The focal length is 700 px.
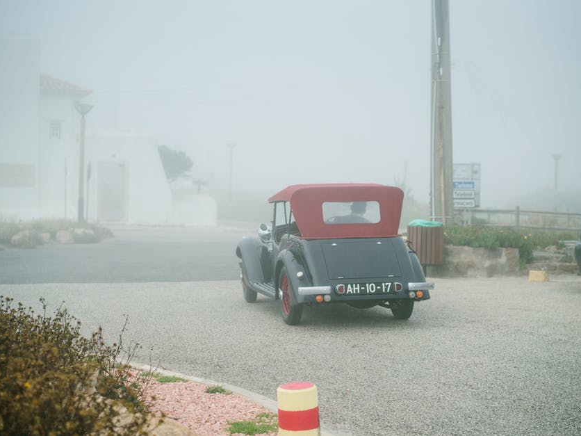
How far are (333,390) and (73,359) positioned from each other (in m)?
2.03

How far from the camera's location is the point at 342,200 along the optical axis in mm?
8951

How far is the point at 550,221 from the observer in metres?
22.5

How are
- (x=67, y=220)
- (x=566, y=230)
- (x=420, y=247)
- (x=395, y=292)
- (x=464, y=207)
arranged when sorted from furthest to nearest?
(x=67, y=220)
(x=566, y=230)
(x=464, y=207)
(x=420, y=247)
(x=395, y=292)

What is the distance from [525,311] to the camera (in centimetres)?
953

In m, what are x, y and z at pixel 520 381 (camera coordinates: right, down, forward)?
(1.88, 1.33, 5.67)

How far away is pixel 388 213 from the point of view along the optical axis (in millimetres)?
9003

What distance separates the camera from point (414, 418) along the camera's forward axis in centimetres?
470

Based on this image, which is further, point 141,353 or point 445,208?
point 445,208

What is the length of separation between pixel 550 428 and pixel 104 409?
9.46ft

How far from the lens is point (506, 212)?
21.3 m

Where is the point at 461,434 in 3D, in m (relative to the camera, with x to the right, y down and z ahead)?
(1.07, 1.36, 4.35)

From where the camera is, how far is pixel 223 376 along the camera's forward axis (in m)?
5.97

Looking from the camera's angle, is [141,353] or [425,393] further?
[141,353]

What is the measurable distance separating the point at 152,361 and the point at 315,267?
7.80 feet

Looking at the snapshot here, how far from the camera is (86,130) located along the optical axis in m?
41.9

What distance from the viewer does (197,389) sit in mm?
5364

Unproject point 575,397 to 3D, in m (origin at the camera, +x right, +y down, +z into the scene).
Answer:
(2.13, 1.34, 5.18)

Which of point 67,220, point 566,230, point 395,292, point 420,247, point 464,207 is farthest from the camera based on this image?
point 67,220

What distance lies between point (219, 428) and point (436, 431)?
54.4 inches

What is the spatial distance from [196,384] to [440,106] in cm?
1155

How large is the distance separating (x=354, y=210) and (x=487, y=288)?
172 inches

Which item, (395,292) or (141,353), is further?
(395,292)
